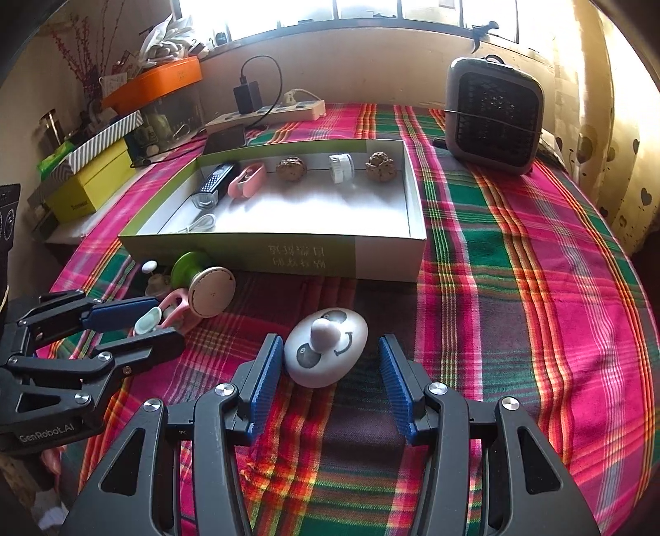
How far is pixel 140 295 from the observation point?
0.169m

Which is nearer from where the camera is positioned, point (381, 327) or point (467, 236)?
point (381, 327)

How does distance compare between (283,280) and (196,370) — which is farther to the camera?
(283,280)

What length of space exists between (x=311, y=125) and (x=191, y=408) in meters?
0.423

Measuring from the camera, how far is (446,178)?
22.6 centimetres

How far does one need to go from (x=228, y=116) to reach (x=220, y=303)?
1.643 feet

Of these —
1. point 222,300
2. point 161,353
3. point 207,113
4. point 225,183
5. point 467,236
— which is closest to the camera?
point 161,353

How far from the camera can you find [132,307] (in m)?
0.127

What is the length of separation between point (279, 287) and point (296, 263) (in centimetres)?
2.1

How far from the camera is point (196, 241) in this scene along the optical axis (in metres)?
0.150

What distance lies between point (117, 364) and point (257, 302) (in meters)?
0.092

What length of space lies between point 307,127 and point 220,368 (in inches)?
15.04

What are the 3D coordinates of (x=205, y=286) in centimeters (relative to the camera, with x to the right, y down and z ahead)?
(-7.0, 0.5, 13.2)

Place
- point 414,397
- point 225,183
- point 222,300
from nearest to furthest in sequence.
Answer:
point 414,397
point 222,300
point 225,183

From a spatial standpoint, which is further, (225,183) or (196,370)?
(225,183)

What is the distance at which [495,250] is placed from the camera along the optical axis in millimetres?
159

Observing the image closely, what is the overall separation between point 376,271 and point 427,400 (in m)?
0.084

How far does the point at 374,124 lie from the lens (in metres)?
0.353

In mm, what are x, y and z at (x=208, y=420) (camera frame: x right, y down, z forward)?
(-35, 43, 60)

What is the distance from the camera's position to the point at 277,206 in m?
0.214

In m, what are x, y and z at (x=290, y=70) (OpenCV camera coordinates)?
(-0.089, -0.486, 0.448)

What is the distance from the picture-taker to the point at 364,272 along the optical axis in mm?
148

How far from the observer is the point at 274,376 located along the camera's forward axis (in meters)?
0.099
